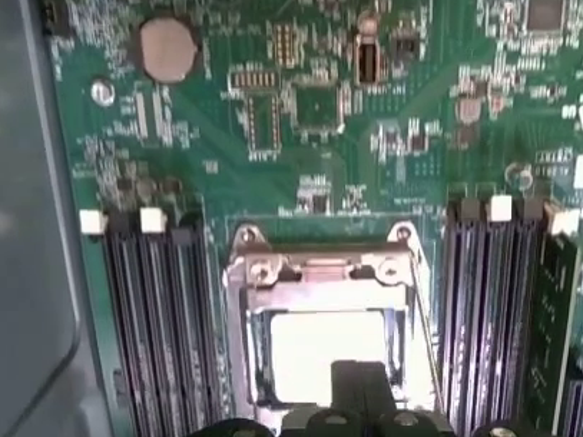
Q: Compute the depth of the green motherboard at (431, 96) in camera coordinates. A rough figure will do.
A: Roughly 19 cm
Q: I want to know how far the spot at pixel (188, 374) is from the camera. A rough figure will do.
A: Roughly 23 cm
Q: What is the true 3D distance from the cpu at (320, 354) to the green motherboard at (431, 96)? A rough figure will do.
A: Roughly 10 cm
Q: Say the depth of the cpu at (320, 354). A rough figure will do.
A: Roughly 21 cm
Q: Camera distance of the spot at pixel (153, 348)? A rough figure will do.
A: Roughly 22 cm
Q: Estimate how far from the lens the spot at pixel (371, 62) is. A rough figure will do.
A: Roughly 17 cm
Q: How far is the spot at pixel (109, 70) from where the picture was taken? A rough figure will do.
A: Roughly 19 cm
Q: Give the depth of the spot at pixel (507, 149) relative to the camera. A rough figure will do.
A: Roughly 19 cm
